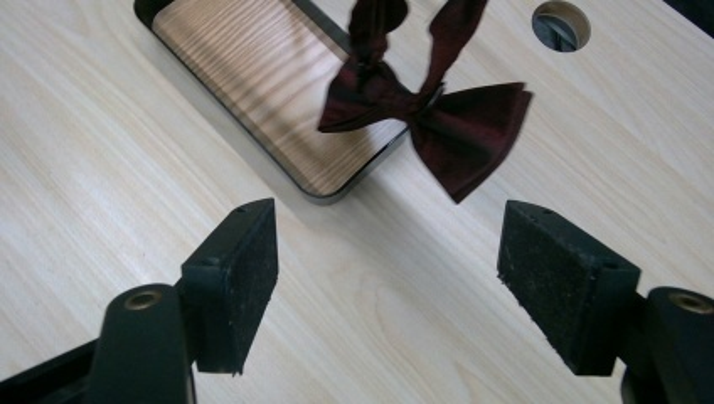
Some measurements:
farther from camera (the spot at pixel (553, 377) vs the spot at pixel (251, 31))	The spot at pixel (251, 31)
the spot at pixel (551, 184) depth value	26.9 centimetres
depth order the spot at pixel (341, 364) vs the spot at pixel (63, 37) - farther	The spot at pixel (63, 37)
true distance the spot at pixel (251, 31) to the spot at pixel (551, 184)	25.2 centimetres
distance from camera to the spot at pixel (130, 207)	25.0 centimetres
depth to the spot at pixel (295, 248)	24.9 centimetres
